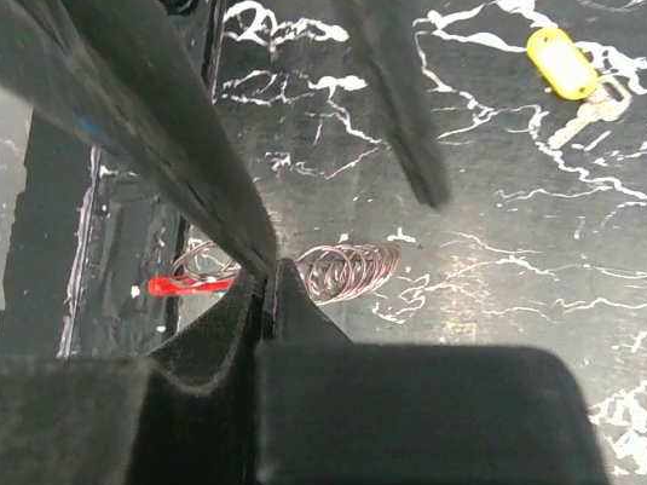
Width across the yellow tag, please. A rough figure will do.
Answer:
24mm
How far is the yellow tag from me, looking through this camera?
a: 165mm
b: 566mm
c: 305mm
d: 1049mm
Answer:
c
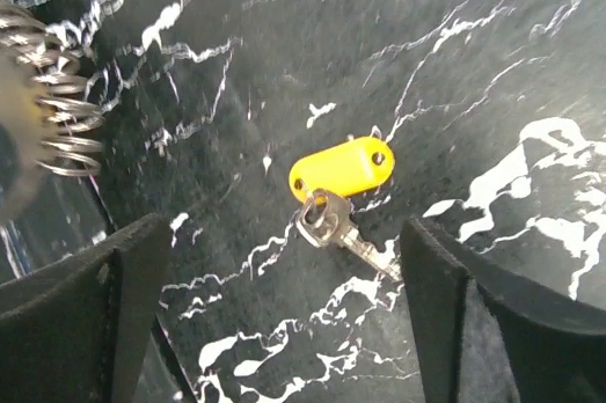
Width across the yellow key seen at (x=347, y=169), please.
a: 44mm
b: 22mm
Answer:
b
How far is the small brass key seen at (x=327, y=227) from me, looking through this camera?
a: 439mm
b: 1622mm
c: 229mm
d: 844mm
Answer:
c
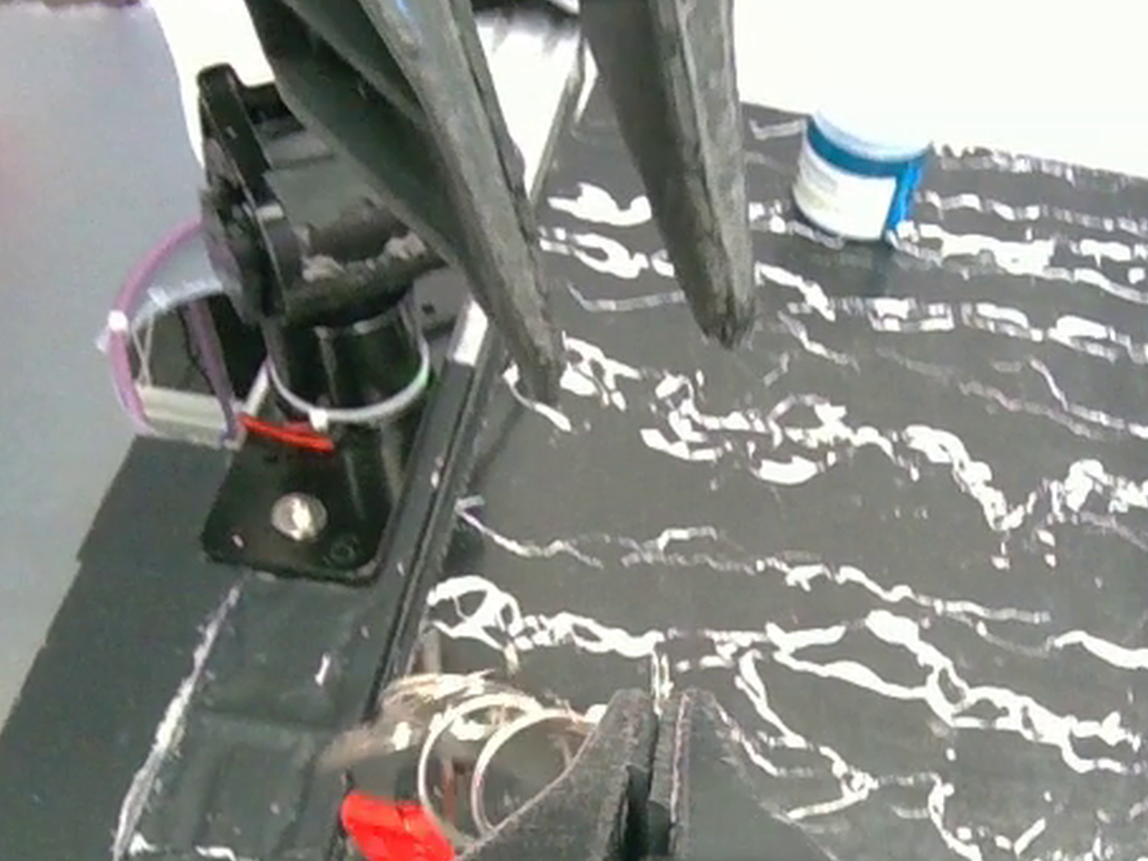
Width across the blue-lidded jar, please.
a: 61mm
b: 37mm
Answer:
a
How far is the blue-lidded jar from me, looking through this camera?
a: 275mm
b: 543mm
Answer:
b
